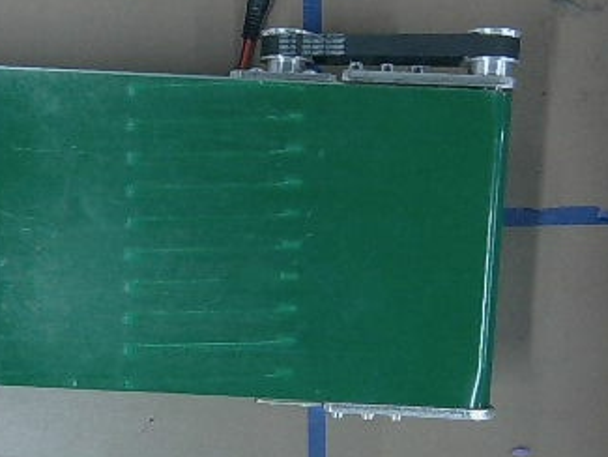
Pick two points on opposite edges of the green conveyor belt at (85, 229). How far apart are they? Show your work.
Physical size ≈ 14.4 cm
Opposite edges: (78, 385), (93, 73)
Size in pixels = √((93 - 78)² + (385 - 73)²) = 312 px
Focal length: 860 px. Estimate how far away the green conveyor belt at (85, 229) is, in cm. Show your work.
Depth = focal length · physical size / size in pixels = 860 · 14.4 / 312 = 39.7 cm
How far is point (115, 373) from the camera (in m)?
0.405
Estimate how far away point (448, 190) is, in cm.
39.9
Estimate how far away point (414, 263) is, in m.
0.402
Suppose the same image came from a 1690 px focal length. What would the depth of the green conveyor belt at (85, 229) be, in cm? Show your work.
Depth = focal length · physical size / size in pixels = 1690 · 14.4 / 312 = 78.0 cm
